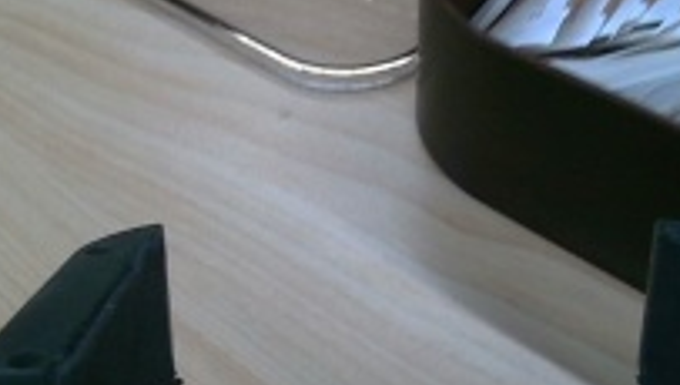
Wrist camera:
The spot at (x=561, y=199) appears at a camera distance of 19 cm.
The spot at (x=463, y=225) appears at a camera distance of 21 cm.
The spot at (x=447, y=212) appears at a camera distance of 21 cm.
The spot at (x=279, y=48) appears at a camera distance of 26 cm.
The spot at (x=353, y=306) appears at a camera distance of 20 cm.
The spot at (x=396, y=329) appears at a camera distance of 19 cm.
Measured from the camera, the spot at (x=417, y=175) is 22 cm away.
